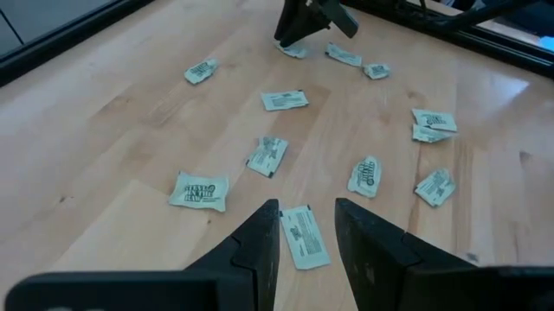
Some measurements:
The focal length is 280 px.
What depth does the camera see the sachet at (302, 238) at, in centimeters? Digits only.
27.4
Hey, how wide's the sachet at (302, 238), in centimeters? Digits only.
3.4
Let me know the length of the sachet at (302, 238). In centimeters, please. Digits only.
6.0
